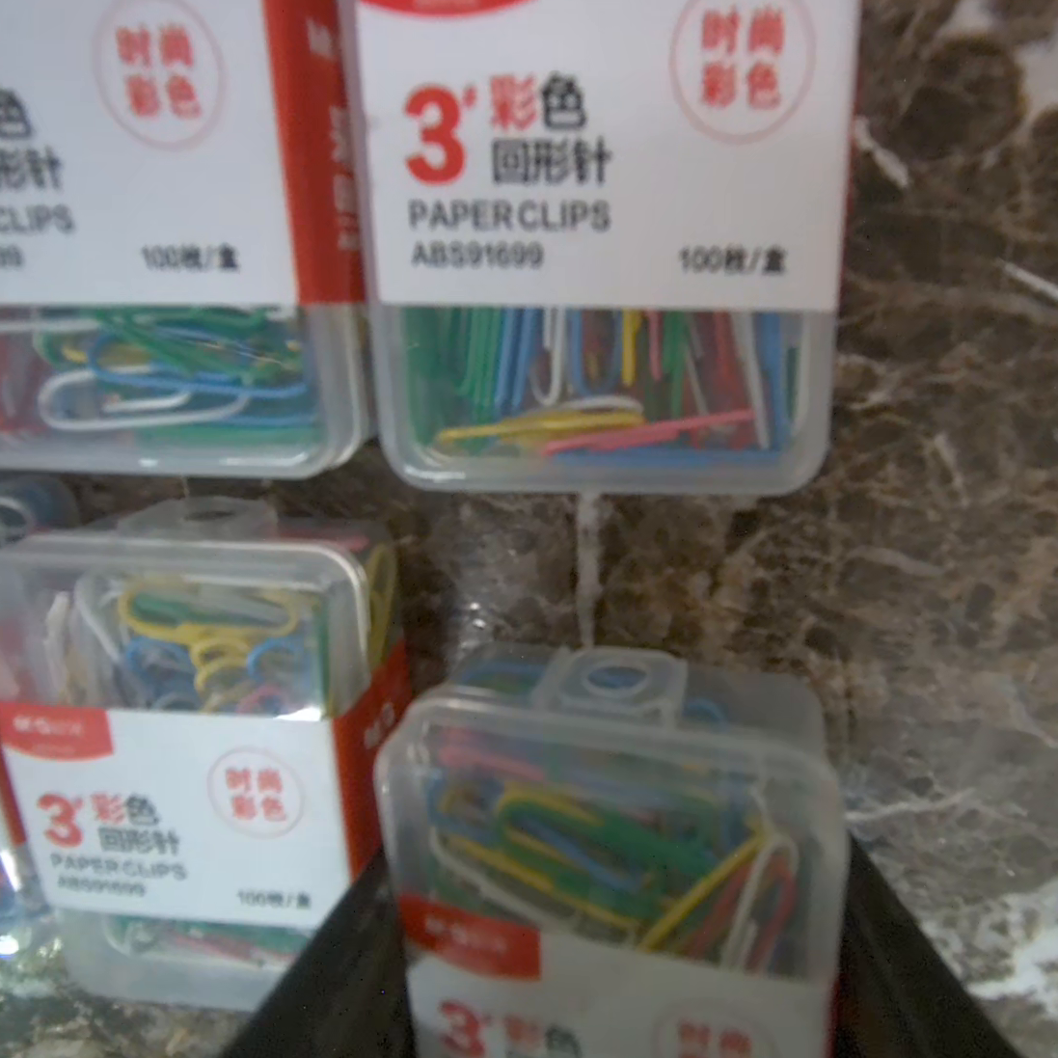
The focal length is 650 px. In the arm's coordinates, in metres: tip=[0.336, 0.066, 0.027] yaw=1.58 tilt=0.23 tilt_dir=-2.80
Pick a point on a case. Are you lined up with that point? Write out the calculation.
Case: at (688, 898)
Spot straight below the gripper: (621, 860)
Error right in the picture ≈ 0.008 m
Error up in the picture ≈ 0.018 m, ignoring height (the point only appears below the landing spot because of the viewpoint)
Picture right, in the arm's axes = (cos(yaw), sin(yaw)) = (cos(1.58), sin(1.58)) = (-0.009, 1.000)
Picture up, in the arm's axes = (-sin(yaw), cos(yaw)) = (-1.000, -0.009)
Move = error right · picture right + error up · picture up = 0.008 · (-0.009, 1.000) + 0.018 · (-1.000, -0.009) = (-0.018, 0.008) m
Goal = tip + move = (0.336, 0.066) + (-0.018, 0.008) = (0.318, 0.074) m
Length of the move = √((-0.018)² + 0.008²) = 0.01970 m
Lined up (within 0.02 m)? 0.01970 < 0.02, so yes
